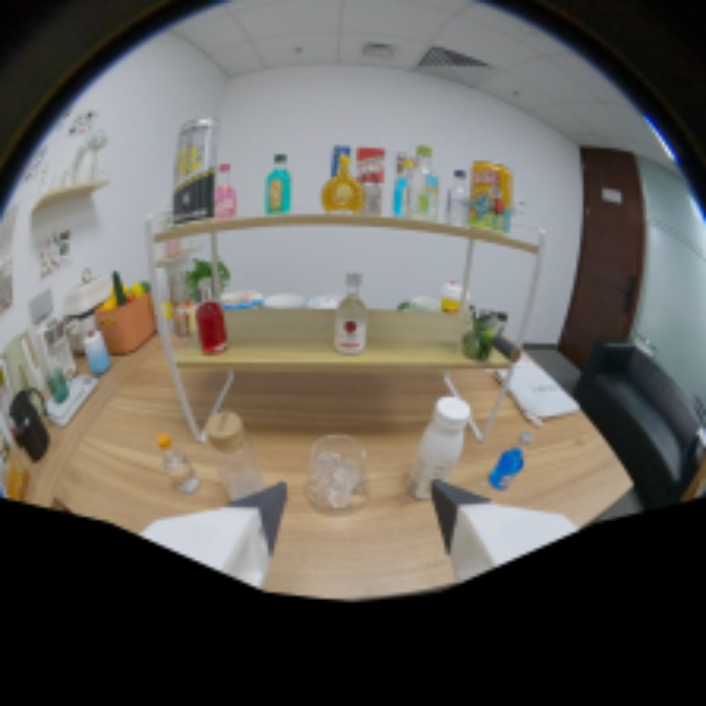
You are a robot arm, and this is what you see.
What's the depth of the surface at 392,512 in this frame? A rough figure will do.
0.31 m
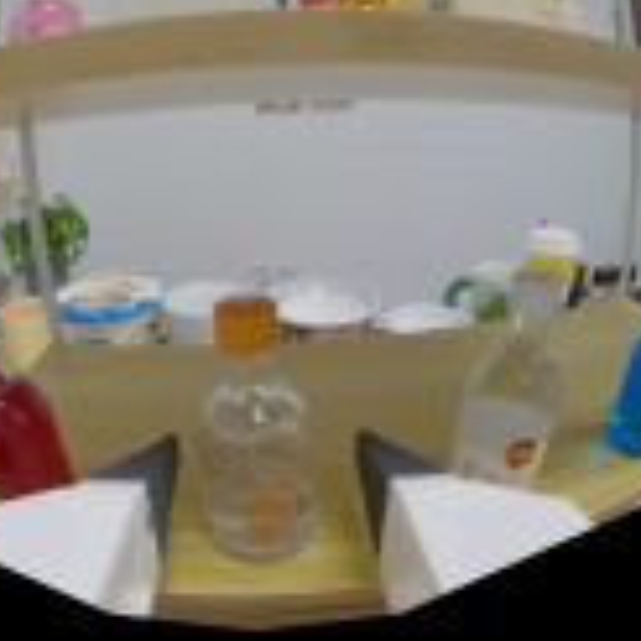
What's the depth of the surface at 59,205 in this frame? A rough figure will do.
1.16 m
